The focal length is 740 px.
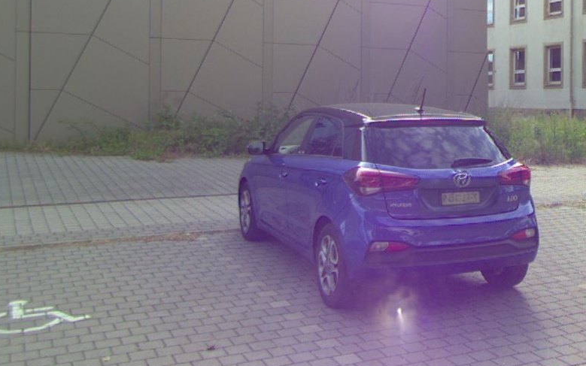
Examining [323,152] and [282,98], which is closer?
[323,152]

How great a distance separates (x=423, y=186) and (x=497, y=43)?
1441 inches

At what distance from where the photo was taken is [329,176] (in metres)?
5.79

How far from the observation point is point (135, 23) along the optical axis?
17865 millimetres

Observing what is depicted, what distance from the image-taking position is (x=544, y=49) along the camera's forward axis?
1425 inches

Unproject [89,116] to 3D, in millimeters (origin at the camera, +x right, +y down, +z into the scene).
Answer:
(-4511, -1497, 17801)

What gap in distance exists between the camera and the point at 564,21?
34389 millimetres

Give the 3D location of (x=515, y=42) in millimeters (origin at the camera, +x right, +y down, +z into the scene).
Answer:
(11953, -7204, 38153)

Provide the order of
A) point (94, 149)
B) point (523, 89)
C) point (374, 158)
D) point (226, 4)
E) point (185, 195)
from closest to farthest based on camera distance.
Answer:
point (374, 158), point (185, 195), point (94, 149), point (226, 4), point (523, 89)

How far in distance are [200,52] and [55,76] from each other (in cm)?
321

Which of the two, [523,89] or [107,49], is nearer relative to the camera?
[107,49]

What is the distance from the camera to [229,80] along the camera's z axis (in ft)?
61.6

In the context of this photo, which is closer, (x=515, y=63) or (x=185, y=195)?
(x=185, y=195)

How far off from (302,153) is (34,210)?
14.7 ft

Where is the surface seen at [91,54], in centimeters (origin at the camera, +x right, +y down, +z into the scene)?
(-448, -284, 1764)

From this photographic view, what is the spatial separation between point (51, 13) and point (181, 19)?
9.20 ft

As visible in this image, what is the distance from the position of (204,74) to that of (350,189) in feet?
44.6

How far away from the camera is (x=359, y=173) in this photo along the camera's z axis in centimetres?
550

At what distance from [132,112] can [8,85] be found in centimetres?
258

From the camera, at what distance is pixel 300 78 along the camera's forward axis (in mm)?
19407

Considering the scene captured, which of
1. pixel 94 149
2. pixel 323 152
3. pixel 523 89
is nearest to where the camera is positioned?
pixel 323 152

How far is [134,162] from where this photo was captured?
1401cm

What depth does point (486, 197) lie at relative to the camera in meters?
5.59
